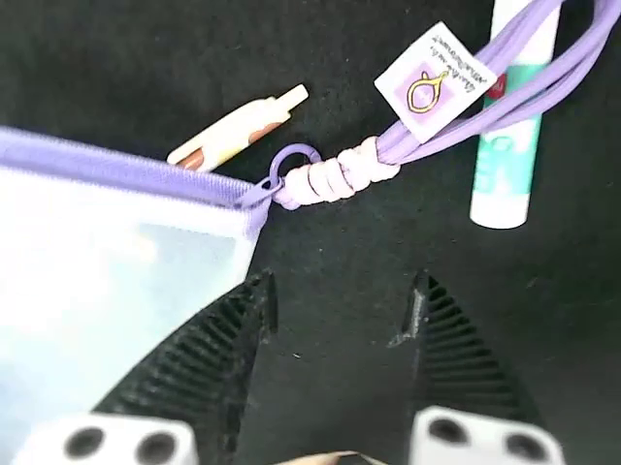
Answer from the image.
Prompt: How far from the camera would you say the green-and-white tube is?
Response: about 16.4 cm

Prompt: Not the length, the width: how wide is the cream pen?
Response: about 1.4 cm

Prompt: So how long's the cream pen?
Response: about 5.7 cm

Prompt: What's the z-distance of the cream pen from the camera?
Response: about 17.3 cm

